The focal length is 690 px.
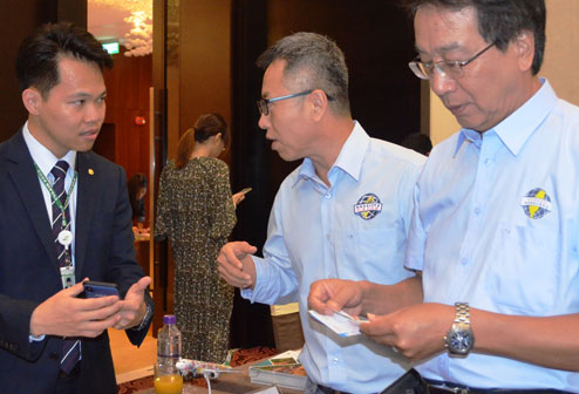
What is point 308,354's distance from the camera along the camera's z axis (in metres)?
1.97

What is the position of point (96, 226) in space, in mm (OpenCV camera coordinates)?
(-608, 94, 2182)

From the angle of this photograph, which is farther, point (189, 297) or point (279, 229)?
point (189, 297)

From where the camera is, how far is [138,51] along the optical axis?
10.3 meters

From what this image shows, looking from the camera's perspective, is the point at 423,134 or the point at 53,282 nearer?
the point at 53,282

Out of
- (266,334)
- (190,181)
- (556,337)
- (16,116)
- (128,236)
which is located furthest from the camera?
(266,334)

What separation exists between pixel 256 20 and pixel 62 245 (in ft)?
15.1

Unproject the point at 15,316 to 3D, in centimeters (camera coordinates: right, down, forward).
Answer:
(-72, 31, 183)

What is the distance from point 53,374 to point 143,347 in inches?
185

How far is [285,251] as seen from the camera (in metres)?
2.24

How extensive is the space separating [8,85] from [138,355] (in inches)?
116

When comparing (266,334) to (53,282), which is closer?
(53,282)

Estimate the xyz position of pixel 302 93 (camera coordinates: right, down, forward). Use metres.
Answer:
(0.04, -0.31, 2.07)

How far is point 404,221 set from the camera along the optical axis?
192 centimetres

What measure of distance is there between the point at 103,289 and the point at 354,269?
27.0 inches

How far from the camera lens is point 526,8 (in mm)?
1323

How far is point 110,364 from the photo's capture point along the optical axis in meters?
2.25

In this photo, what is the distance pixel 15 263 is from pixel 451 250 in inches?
50.8

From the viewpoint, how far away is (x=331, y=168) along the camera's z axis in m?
2.06

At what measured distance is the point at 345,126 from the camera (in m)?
2.11

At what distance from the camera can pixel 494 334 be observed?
3.85 feet

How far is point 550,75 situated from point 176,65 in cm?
343

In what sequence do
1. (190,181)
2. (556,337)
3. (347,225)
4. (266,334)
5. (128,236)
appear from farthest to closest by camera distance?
(266,334), (190,181), (128,236), (347,225), (556,337)
